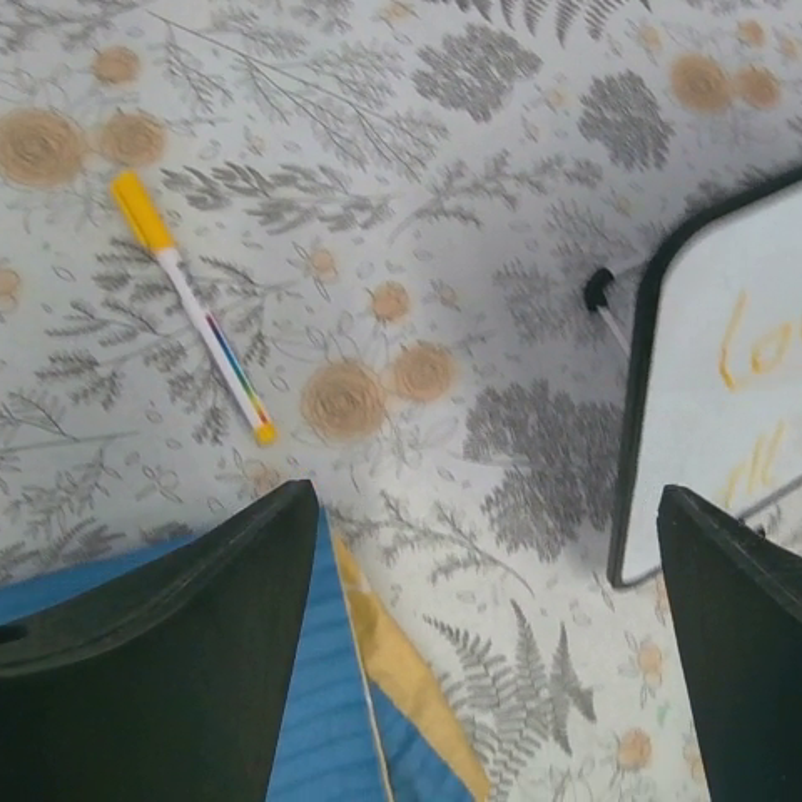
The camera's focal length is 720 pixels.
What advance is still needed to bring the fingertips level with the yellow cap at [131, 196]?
20.1 cm
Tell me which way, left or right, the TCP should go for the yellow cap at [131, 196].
left
